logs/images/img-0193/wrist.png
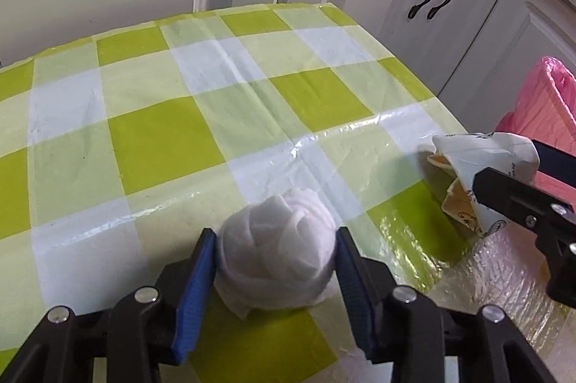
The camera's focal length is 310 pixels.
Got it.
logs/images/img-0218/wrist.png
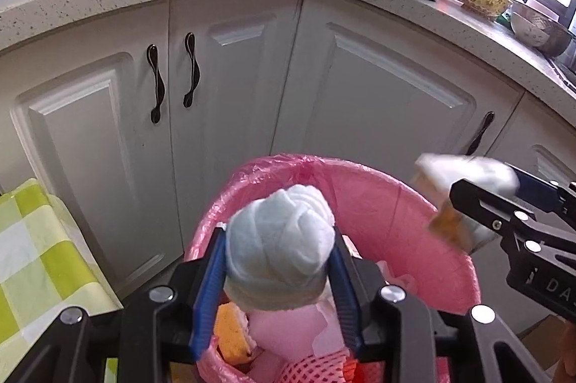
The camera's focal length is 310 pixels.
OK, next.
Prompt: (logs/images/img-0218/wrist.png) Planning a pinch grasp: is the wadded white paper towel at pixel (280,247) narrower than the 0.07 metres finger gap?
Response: Yes

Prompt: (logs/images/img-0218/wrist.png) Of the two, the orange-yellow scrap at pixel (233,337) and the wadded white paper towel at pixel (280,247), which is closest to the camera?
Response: The wadded white paper towel

